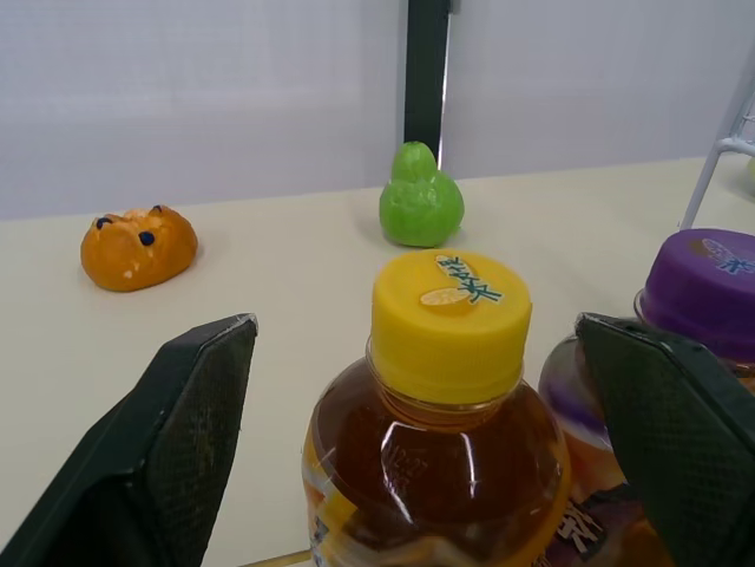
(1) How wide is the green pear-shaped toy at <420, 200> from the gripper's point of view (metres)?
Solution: 0.07m
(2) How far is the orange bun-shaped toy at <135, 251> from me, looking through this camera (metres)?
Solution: 0.34m
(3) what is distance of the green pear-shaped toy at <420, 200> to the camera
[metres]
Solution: 0.39m
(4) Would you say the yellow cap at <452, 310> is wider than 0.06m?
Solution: no
